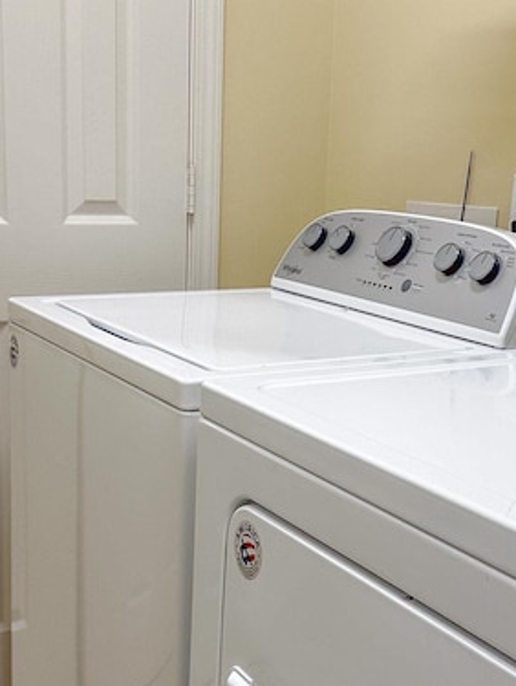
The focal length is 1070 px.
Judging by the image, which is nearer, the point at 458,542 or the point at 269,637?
the point at 458,542

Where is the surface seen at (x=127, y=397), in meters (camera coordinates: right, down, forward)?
(-0.16, 0.07, 1.34)

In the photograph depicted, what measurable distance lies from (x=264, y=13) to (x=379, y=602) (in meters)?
1.53

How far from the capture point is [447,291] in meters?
1.55

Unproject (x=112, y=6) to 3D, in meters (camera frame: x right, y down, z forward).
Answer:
(-0.26, -0.60, 1.97)

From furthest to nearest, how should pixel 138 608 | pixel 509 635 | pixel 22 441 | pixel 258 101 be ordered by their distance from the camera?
1. pixel 258 101
2. pixel 22 441
3. pixel 138 608
4. pixel 509 635

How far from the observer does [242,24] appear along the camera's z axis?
210 centimetres

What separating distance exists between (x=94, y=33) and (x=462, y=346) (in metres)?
0.95

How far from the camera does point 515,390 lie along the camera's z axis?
112 cm

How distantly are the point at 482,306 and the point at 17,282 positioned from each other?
89 cm

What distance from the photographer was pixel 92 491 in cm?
148

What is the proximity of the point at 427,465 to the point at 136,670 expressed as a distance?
2.32 feet

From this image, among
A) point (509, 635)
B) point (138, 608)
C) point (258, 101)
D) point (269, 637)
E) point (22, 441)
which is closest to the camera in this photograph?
point (509, 635)

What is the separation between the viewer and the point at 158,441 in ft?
4.14

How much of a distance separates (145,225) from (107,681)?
90cm

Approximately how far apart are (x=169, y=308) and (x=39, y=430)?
10.7 inches

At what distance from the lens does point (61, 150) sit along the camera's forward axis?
196 cm

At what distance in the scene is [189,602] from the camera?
49.0 inches

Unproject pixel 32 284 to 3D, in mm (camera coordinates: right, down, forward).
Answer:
(-406, -104, 1973)

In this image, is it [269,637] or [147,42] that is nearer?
[269,637]

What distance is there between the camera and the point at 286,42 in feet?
7.07

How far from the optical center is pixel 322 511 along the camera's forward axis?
2.99 ft

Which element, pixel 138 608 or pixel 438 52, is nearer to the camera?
pixel 138 608
